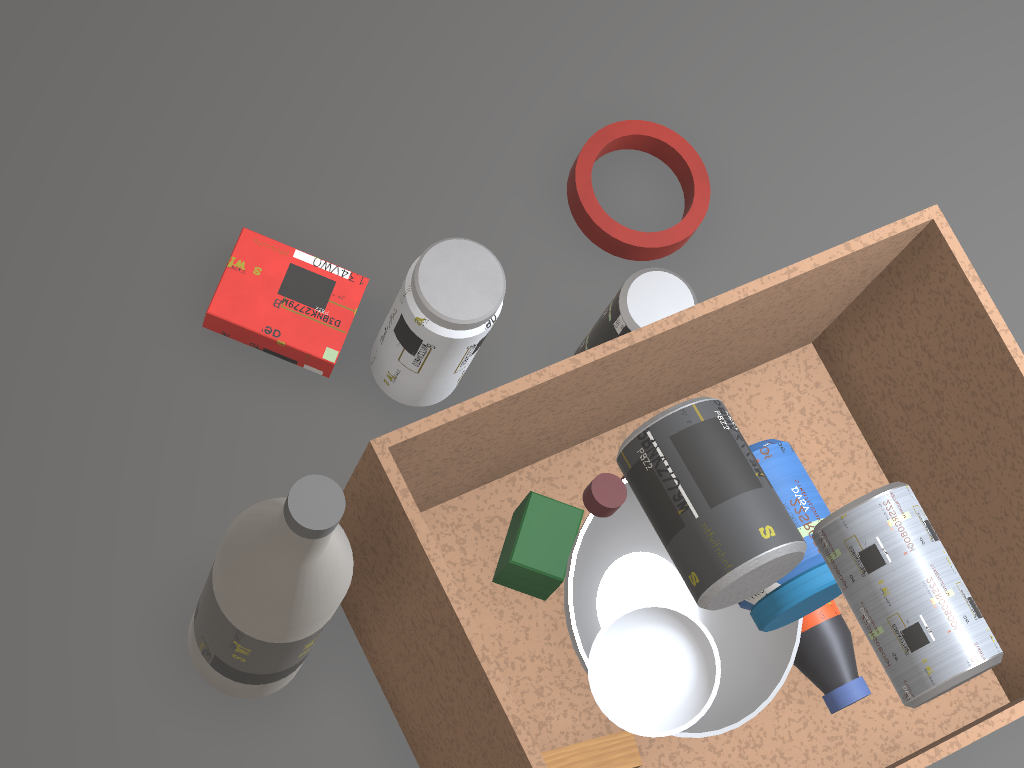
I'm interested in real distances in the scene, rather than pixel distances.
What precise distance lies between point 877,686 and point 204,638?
1.526 feet

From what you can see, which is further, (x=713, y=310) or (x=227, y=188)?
(x=227, y=188)

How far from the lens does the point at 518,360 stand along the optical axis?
1.539 metres

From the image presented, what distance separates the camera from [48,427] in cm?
144.7

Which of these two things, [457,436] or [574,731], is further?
[574,731]

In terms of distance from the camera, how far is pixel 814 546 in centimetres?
136.7

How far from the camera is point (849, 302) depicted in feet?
4.985

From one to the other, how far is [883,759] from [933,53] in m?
0.550

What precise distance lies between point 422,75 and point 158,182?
0.686 feet

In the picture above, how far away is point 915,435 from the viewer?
1512 millimetres

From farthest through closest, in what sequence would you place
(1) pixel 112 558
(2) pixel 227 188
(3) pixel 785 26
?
(3) pixel 785 26 → (2) pixel 227 188 → (1) pixel 112 558

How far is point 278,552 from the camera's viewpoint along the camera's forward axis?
47.35 inches

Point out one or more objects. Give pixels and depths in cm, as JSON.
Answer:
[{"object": "box", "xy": [285, 302], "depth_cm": 148.5}, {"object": "jar", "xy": [438, 321], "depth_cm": 137.5}]

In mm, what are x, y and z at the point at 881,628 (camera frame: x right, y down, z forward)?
(217, 144, 1314)

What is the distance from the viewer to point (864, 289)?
1.501m

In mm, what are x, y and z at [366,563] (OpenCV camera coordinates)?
(-88, 109, 1360)

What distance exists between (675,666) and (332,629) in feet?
0.736

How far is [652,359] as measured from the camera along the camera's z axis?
138.3cm
